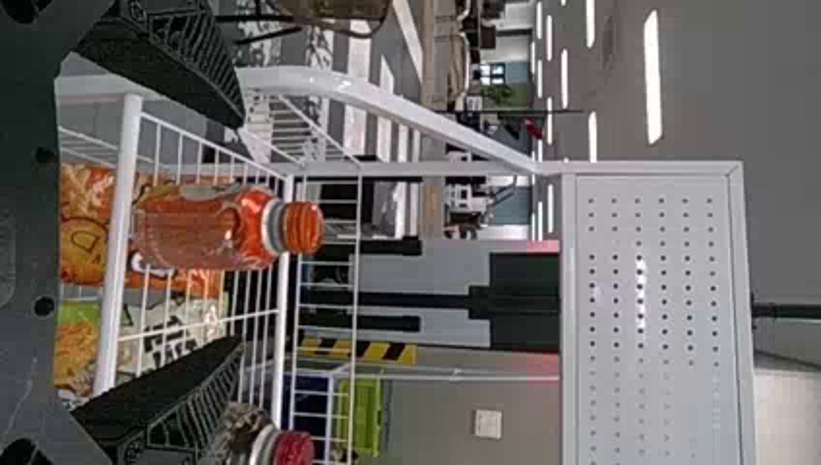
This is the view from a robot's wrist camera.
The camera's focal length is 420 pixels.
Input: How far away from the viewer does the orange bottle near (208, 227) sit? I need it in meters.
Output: about 0.285 meters
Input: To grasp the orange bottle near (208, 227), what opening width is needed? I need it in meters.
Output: about 0.061 meters
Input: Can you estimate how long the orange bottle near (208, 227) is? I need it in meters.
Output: about 0.133 meters
